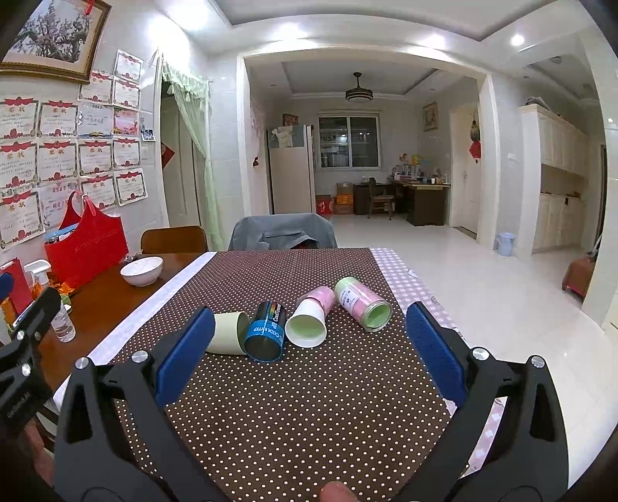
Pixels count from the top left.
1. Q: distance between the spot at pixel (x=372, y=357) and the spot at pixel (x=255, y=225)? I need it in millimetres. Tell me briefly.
950 millimetres
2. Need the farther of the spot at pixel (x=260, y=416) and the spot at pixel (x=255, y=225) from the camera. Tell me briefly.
It's the spot at pixel (x=255, y=225).
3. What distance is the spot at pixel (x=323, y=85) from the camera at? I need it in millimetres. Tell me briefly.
4045 millimetres.
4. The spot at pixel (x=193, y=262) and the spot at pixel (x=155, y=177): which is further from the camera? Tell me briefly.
My answer is the spot at pixel (x=155, y=177).
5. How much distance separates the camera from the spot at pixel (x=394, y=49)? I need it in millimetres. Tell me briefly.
Approximately 2015 millimetres.
